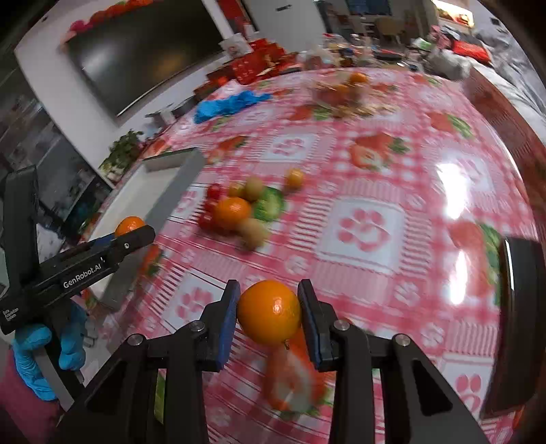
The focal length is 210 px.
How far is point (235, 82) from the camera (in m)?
0.62
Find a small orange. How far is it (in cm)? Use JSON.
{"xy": [268, 309], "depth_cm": 9.0}
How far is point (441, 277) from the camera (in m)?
0.12
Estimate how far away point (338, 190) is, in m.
0.21
